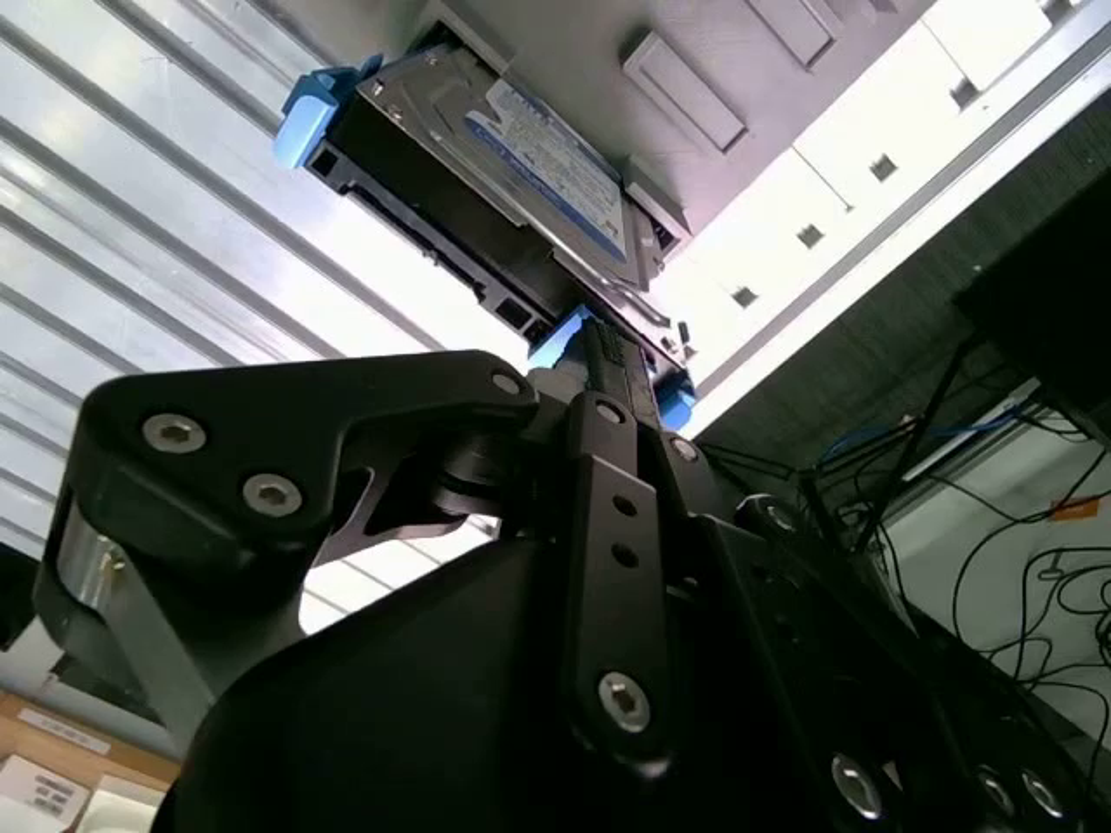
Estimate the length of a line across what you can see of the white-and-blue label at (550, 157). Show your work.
Actual size ≈ 5.6 cm
Endpoints: (488, 102), (623, 222)
Size in pixels = √((623 - 488)² + (222 - 102)²) = 181 px
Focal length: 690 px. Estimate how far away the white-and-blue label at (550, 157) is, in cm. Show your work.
Depth = focal length × actual size / size in pixels = 690 × 5.6 / 181 = 21.3 cm
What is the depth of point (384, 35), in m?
0.271
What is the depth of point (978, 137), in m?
0.285
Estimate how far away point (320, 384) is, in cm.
9.5
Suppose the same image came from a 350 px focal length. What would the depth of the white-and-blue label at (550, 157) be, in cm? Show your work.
Depth = focal length × actual size / size in pixels = 350 × 5.6 / 181 = 10.8 cm
